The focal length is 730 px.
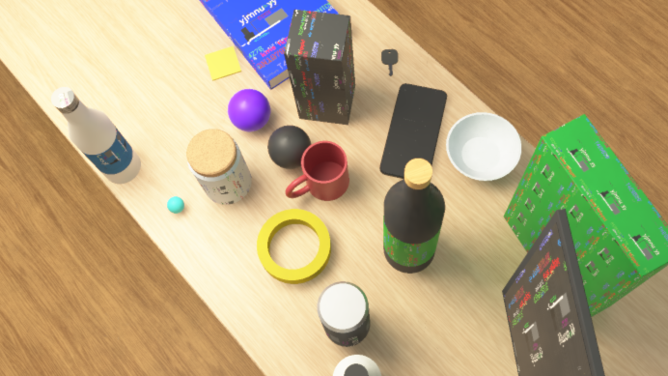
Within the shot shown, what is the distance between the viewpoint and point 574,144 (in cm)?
81.7

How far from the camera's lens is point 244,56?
120.5cm

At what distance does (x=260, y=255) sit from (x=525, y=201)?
1.249ft

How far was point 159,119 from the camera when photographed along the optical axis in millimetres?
1180

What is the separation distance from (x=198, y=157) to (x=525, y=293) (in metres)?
0.477

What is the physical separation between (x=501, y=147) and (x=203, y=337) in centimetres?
97.1

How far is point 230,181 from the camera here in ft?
3.418

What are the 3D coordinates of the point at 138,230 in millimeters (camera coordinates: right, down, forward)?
(-502, 109, 1888)

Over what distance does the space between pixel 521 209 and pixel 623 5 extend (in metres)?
1.291

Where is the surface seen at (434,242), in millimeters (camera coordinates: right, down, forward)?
(132, 71, 962)

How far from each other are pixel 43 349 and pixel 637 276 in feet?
4.854

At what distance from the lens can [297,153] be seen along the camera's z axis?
1.084 m

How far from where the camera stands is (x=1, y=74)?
2.080 meters

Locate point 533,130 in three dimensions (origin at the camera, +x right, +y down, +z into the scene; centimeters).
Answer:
(52.2, -15.2, 191.9)

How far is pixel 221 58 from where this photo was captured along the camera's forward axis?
47.60 inches

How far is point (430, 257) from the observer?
1.024 meters

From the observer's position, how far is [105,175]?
3.668 feet

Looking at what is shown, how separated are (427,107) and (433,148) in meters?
0.070
